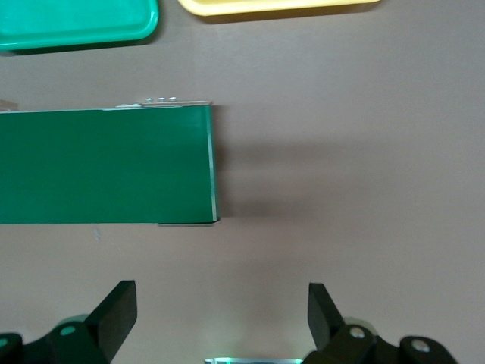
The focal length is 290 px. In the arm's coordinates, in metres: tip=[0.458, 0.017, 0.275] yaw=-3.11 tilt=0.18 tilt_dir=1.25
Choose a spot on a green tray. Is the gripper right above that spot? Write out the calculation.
Green tray: pixel (100, 166)
Spot straight below the gripper: (247, 169)
Gap right in the image ~ -0.181 m
Gap up in the image ~ 0.021 m
Image right, in the arm's axes = (cos(yaw), sin(yaw)) = (cos(-3.11), sin(-3.11)) = (-1.000, -0.032)
Image up, in the arm's axes = (-sin(yaw), cos(yaw)) = (0.032, -1.000)
Move = gap right * image right + gap up * image up = -0.181 * (-1.000, -0.032) + 0.021 * (0.032, -1.000) = (0.182, -0.015) m
Goal = tip + move = (0.458, 0.017) + (0.182, -0.015) = (0.640, 0.002) m
Distance to move = sqrt(0.182**2 + (-0.015)**2) = 0.183 m
Lined up (within 0.02 m)? 0.183 >= 0.02, so no
